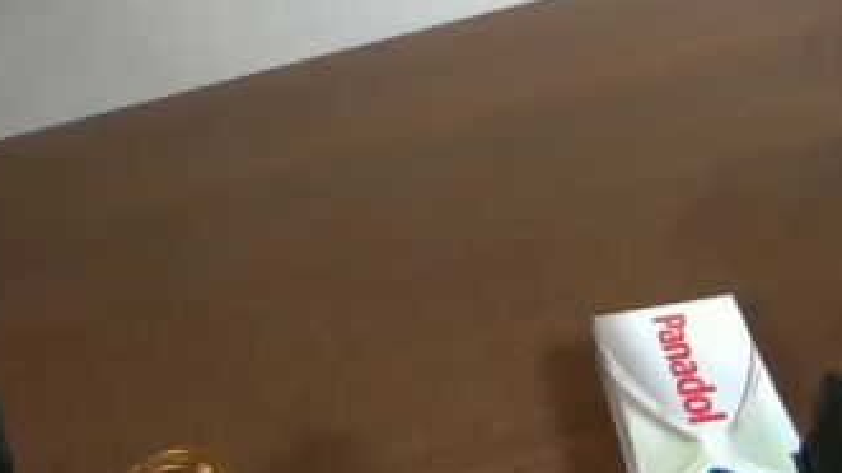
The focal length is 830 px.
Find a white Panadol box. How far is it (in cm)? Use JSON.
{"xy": [703, 420], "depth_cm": 25.0}
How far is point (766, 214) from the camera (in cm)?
36.9
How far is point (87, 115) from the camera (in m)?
0.65
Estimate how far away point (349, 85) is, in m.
0.58
